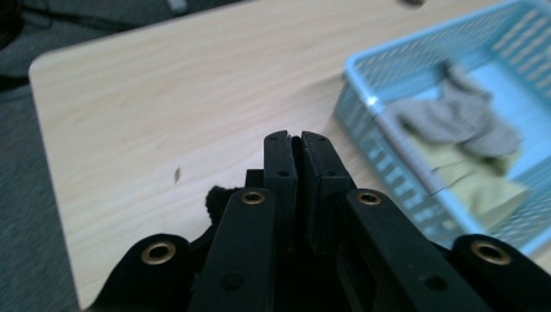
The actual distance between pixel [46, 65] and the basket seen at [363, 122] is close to 37.7cm.
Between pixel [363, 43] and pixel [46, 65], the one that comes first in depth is pixel [46, 65].
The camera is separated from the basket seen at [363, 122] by 28.6cm.
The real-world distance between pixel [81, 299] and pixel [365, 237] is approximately 27.2cm.
